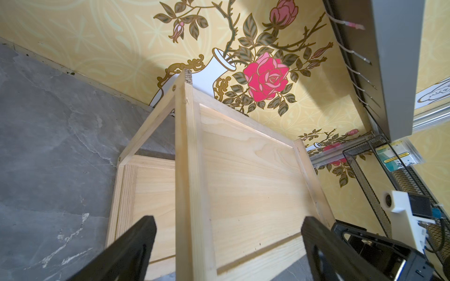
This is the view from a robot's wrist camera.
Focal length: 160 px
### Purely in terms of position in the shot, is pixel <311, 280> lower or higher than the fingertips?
In the shot, pixel <311, 280> appears lower than the fingertips.

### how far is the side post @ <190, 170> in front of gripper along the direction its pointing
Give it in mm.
40 mm in the pointing direction.

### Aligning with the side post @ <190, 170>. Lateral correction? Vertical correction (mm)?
29 mm to the left and 7 mm up.

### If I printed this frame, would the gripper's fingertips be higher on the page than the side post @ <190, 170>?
No.

